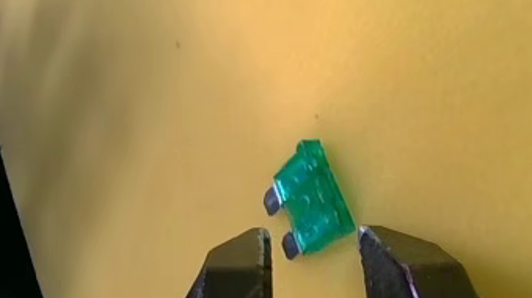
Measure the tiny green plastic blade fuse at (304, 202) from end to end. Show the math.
Real size ~ 1.8 cm
Edges: (287, 160), (324, 248)
Size in the image = sqrt((324 - 287)**2 + (248 - 160)**2) = 95 px
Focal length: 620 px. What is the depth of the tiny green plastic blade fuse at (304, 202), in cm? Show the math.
Depth = focal length * real size / size in the image = 620 * 1.8 / 95 = 11.7 cm
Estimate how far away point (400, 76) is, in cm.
10.2
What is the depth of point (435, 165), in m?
0.096
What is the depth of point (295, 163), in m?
0.116
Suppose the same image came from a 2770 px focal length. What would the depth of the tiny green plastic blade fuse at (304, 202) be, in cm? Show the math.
Depth = focal length * real size / size in the image = 2770 * 1.8 / 95 = 52.5 cm
